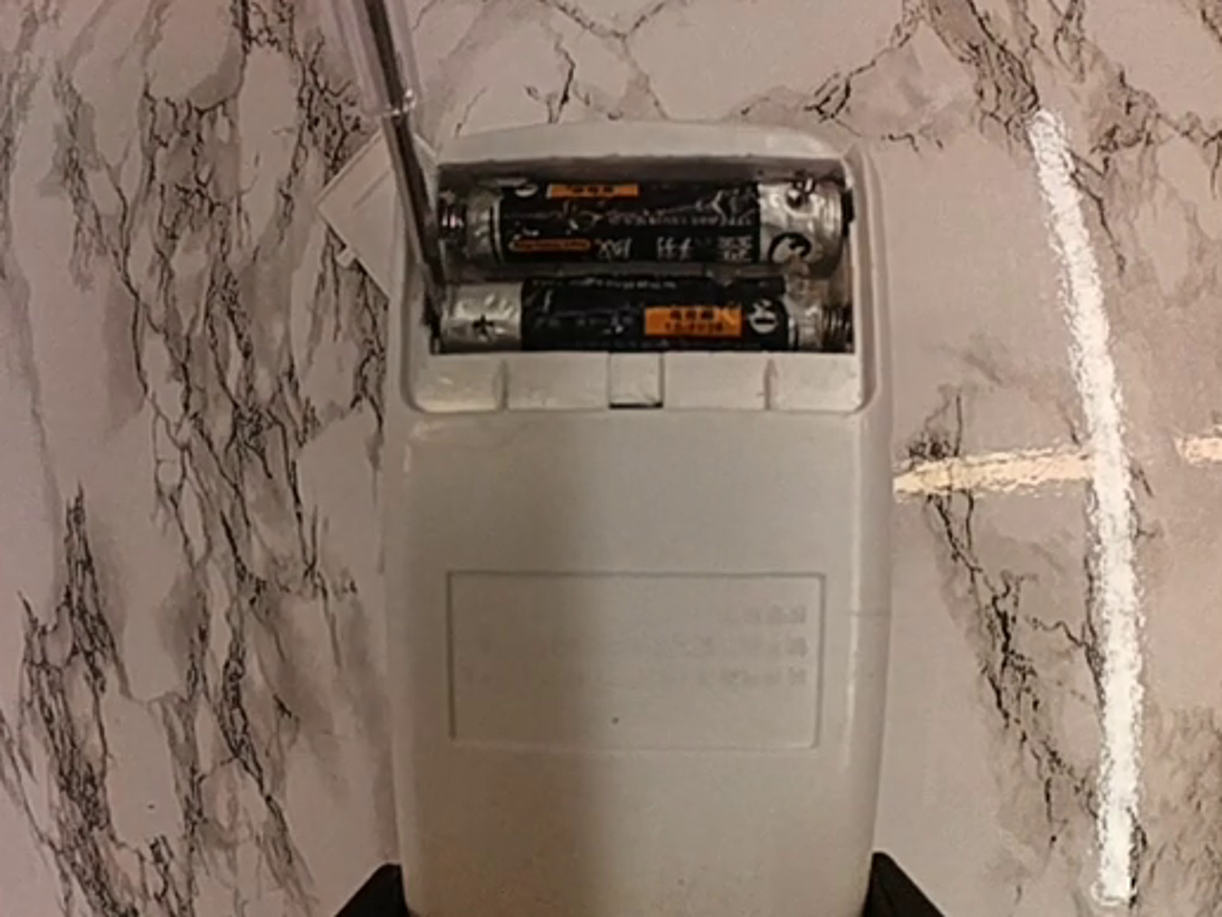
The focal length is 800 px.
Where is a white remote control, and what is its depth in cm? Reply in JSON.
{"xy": [633, 688], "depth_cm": 7.7}
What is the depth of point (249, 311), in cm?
21.5
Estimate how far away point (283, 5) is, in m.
0.221
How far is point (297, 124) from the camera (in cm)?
21.5
